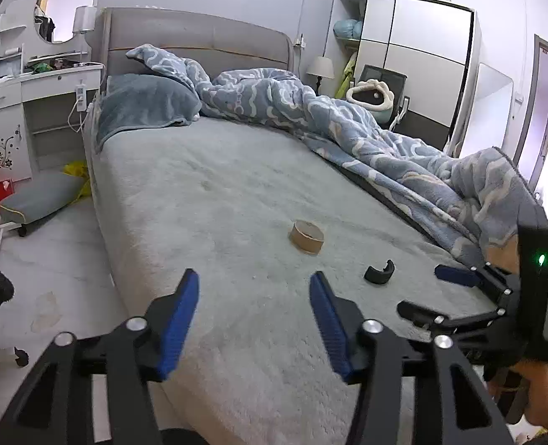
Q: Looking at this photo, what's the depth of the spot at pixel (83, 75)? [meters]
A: Around 0.908 meters.
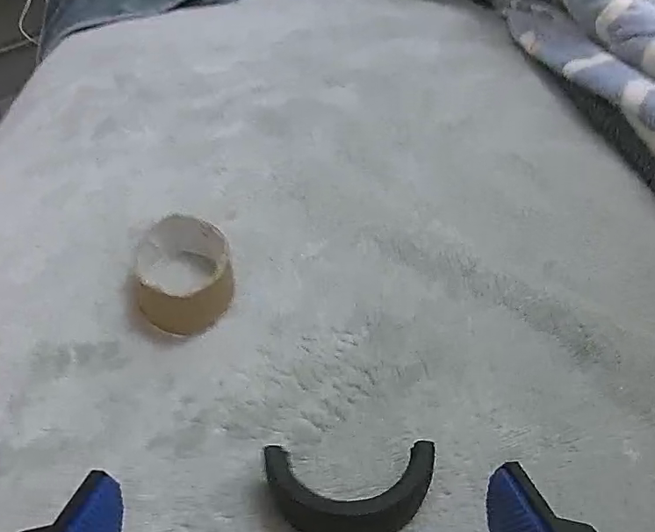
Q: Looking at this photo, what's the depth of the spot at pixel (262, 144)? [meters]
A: Around 0.342 meters.
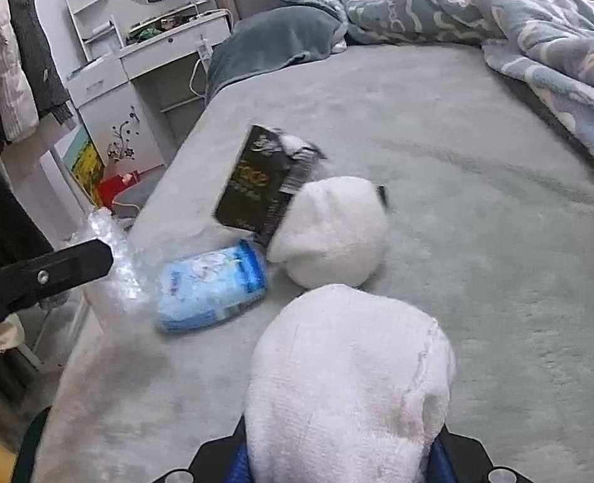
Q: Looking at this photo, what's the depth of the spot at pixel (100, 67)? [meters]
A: Around 1.433 meters.
